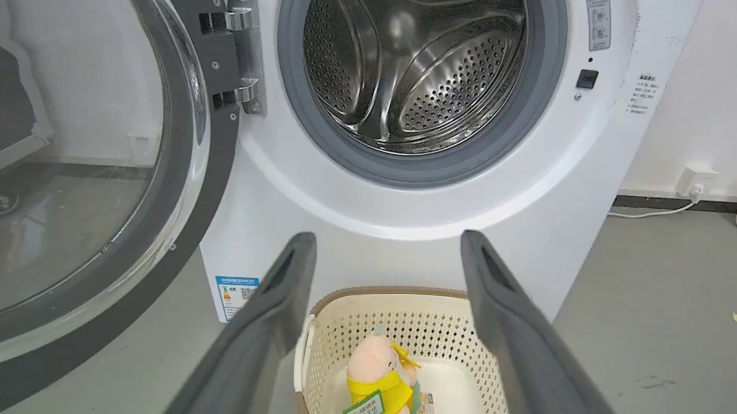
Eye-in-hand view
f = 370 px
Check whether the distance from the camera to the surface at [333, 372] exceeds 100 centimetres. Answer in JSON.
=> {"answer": false}
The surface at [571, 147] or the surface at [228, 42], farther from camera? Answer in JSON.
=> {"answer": "surface at [571, 147]"}
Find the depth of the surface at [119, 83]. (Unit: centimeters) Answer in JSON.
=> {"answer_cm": 29.8}
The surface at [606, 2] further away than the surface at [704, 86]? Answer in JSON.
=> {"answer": false}
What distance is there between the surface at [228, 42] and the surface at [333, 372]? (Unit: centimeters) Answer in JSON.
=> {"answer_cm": 47.5}
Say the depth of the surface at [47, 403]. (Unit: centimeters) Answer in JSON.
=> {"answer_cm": 54.9}
